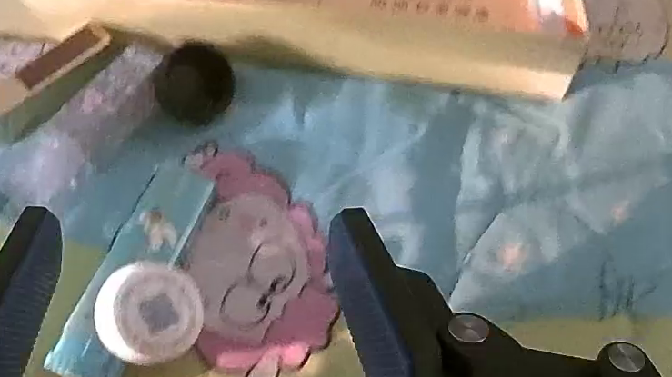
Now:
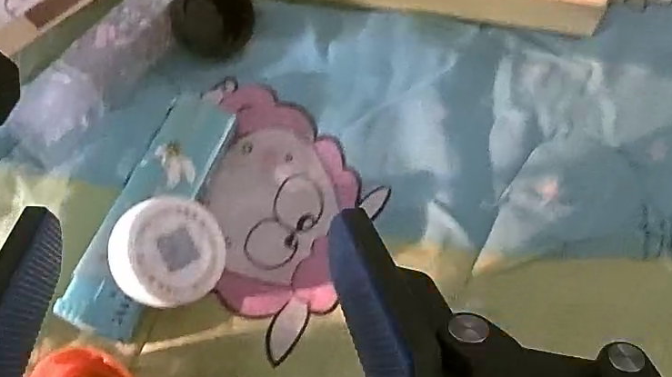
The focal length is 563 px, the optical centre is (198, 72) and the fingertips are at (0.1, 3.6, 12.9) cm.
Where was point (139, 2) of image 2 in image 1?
[125, 67]
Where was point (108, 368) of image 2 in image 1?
out of view
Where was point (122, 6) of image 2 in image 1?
[108, 72]
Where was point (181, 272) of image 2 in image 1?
[162, 333]
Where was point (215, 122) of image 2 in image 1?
[195, 189]
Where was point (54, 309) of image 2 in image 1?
[45, 362]
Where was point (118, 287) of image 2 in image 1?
[104, 345]
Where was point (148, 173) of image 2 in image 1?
[132, 239]
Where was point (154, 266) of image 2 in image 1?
[137, 327]
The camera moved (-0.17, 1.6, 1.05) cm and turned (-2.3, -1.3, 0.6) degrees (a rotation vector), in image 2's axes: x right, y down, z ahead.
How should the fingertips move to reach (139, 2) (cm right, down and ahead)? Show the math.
Same point in image 1: (125, 67)
Lens distortion: small
Without the rotation = (125, 67) rotated by (2.3, 1.3, -0.6) degrees = (138, 45)
Disparity in y = 45 - 2 = 43 px
Pixels from centre = 45 - 72 = -27 px
Depth = (focal length · move down - pixels from centre · move ahead) / disparity = (563 · 1.6 - (-27) · 1.05) / 43 = (900.8 - (-28.35)) / 43 = 929.15 / 43 = 21.6 cm
Right of the camera = (x - centre x) · depth / focal length = (139 - 198) · 21.6 / 563 = -2.3 cm
Down from the camera = (y - centre y) · depth / focal length = (2 - 72) · 21.6 / 563 = -2.7 cm
From the fingertips = (right, down, depth) - fingertips = (-2.3, -2.7, 21.6) - (0.1, 3.6, 12.9) = (-2.4, -6.3, 8.7) cm
If I closed now, would that point be between the fingertips? no
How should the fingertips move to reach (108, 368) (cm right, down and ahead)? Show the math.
Same point in image 1: out of view, so can't triangulate
Depth by eye ≈ 12.8 cm
Right of the camera ≈ -2.3 cm
Down from the camera ≈ 7.6 cm
From the fingertips = (right, down, depth) - fingertips = (-2.3, 7.6, 12.8) - (0.1, 3.6, 12.9) = (-2.4, 4.0, -0.1) cm
If I closed now, would that point be between the fingertips? no
